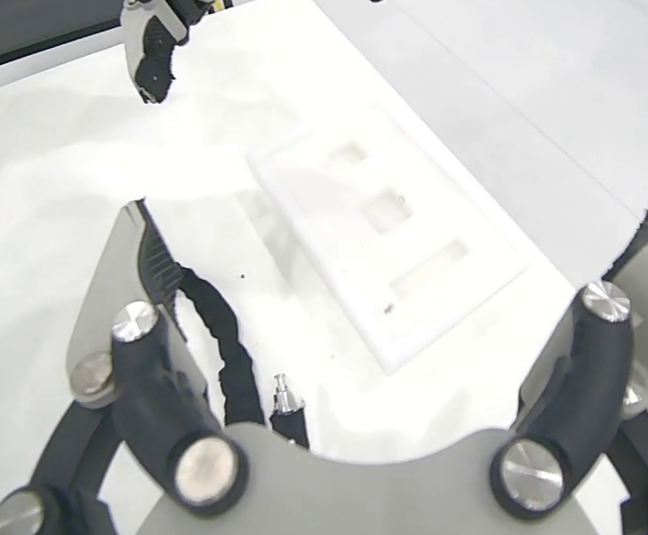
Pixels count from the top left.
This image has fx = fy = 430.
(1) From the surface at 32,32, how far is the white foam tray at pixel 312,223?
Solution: 99.9 centimetres
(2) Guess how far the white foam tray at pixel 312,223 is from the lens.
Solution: 49.5 centimetres
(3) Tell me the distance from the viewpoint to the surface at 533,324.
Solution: 45.0 centimetres
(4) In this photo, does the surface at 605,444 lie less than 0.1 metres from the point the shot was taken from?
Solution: yep
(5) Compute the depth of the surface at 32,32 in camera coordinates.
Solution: 101.1 centimetres
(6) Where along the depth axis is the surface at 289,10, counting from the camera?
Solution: 69.0 centimetres
